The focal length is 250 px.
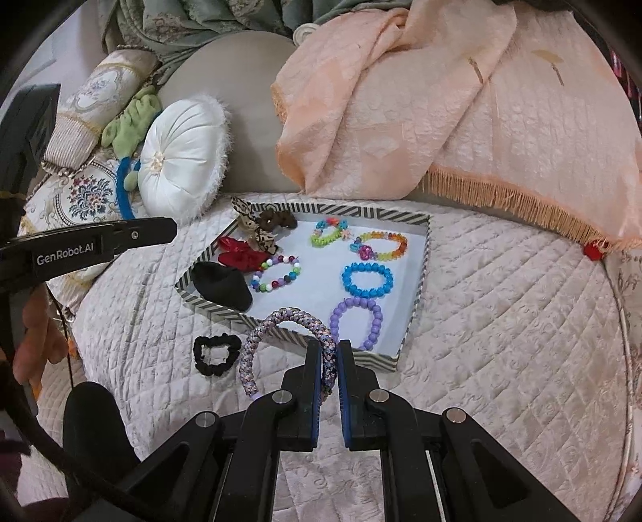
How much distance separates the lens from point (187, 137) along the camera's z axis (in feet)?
1.489

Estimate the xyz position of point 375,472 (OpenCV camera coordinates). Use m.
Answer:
(0.044, 0.156, 0.160)

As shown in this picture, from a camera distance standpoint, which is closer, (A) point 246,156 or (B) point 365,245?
(B) point 365,245

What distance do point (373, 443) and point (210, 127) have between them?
2.126 ft

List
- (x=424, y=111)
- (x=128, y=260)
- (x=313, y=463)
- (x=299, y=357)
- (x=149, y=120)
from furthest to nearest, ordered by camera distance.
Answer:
(x=149, y=120) > (x=128, y=260) > (x=424, y=111) > (x=299, y=357) > (x=313, y=463)

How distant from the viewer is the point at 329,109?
36.6 centimetres

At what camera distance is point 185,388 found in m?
0.246

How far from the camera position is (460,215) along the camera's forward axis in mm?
373

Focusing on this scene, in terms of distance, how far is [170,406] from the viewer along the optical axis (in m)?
0.229

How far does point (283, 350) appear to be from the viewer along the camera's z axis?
0.873 ft

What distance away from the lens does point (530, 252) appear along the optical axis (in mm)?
283

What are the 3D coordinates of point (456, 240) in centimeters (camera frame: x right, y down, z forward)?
(20.1, -6.7, 33.2)

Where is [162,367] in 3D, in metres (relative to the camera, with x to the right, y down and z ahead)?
(-0.216, 0.111, 0.270)

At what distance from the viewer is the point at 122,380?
265mm

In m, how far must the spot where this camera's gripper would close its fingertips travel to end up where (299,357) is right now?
0.136

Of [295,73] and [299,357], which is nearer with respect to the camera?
[299,357]

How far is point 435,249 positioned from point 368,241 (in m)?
0.100

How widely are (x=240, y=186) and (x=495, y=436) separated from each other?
75.9cm

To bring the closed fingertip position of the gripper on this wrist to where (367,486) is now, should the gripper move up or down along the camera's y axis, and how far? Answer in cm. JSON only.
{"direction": "down", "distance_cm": 13.0}

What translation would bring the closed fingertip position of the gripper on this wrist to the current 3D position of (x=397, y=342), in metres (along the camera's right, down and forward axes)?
(0.076, 0.023, 0.114)

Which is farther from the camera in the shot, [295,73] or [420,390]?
[295,73]

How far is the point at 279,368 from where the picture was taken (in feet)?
0.825

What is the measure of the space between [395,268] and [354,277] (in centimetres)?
5.6

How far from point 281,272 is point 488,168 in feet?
1.211

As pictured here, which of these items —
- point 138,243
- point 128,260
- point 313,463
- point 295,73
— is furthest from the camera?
point 128,260

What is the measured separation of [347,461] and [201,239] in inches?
19.49

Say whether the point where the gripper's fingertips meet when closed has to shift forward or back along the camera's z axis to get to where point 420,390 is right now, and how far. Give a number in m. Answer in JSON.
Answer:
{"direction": "forward", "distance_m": 0.077}
